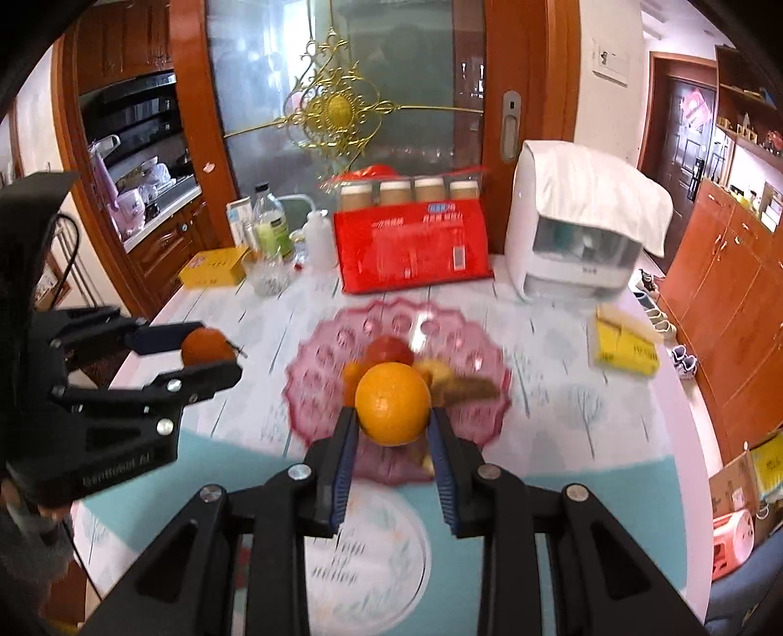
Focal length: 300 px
> Which is more compact in actual size, the red package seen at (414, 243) or the smaller yellow-orange citrus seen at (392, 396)?
the smaller yellow-orange citrus
> From the smaller yellow-orange citrus seen at (392, 396) to the red package seen at (414, 243): what is the 3D move in camera-relative left/right, up/down and forward/back? (in mm)
right 39 millimeters / up 187 millimeters / forward 395 millimeters
